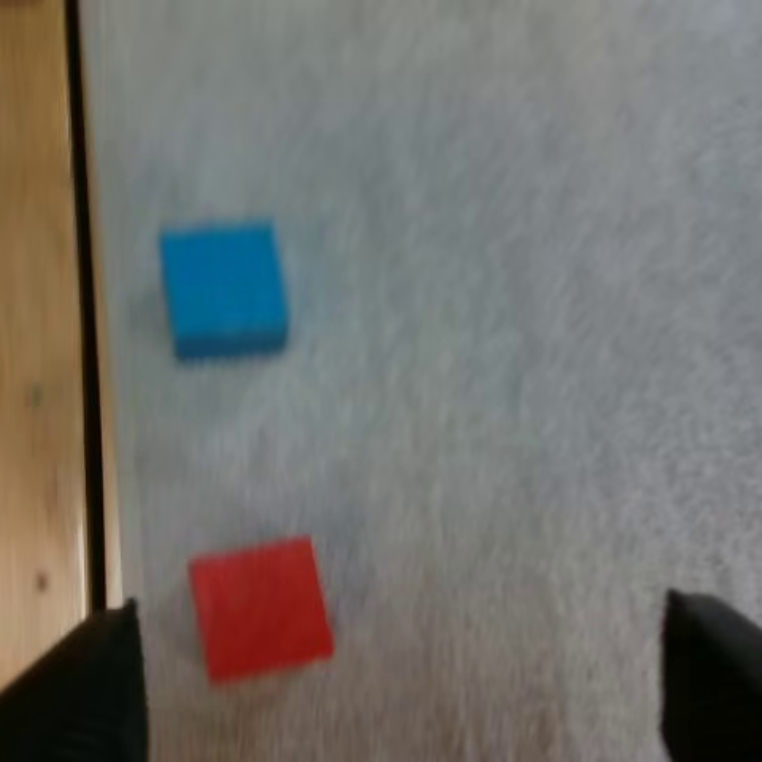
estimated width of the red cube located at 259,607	0.04 metres
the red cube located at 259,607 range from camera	0.30 metres
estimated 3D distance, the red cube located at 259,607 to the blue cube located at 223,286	0.11 metres
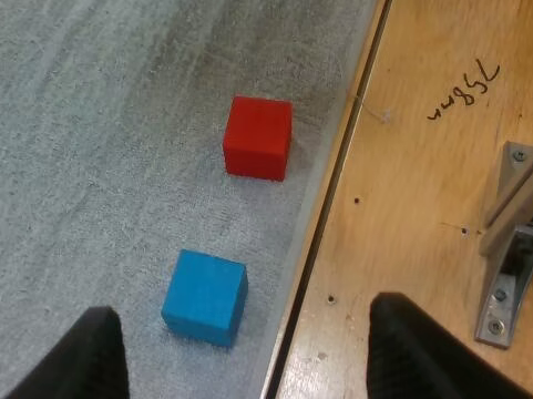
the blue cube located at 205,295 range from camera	0.38 metres
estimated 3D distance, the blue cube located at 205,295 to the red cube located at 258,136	0.11 metres
